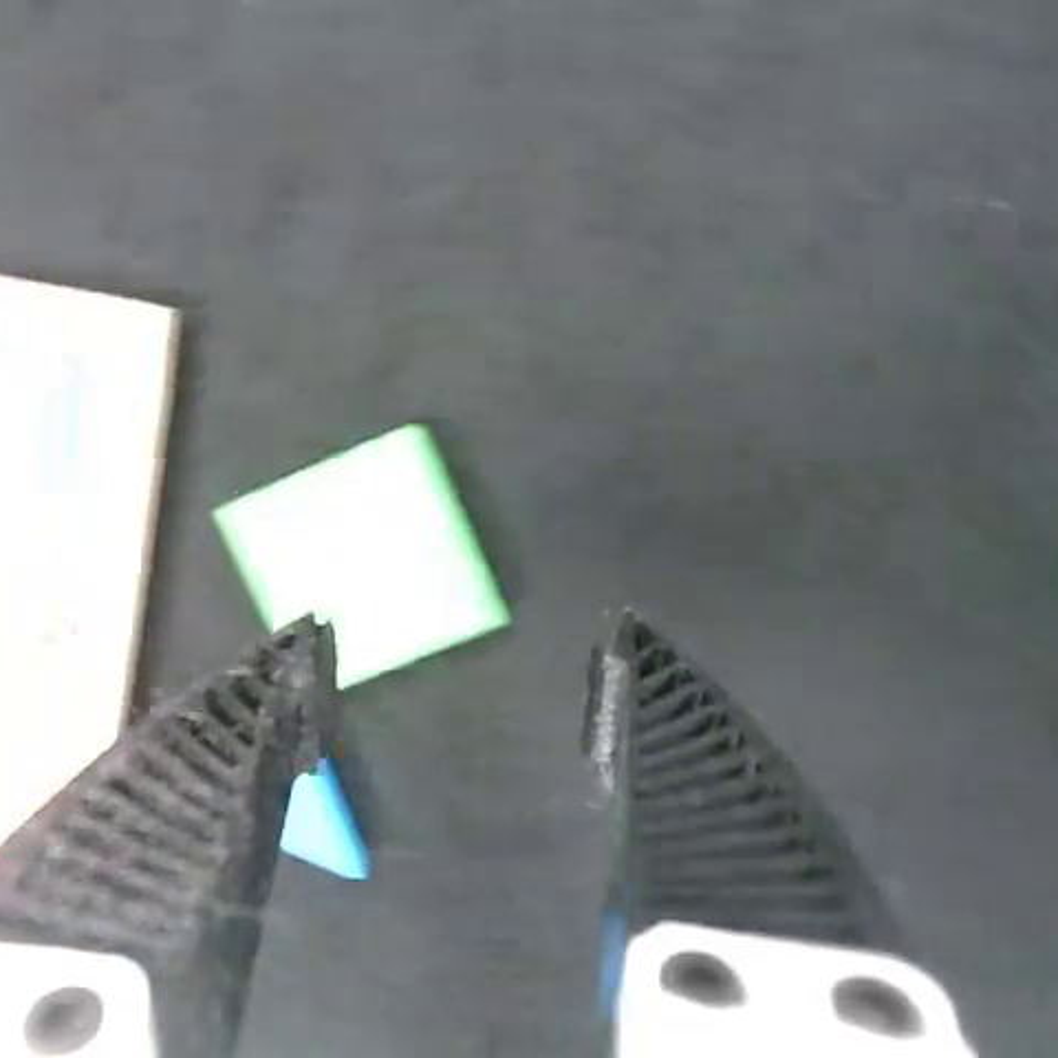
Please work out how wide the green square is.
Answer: 3.8 centimetres
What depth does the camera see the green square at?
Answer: 16.4 centimetres
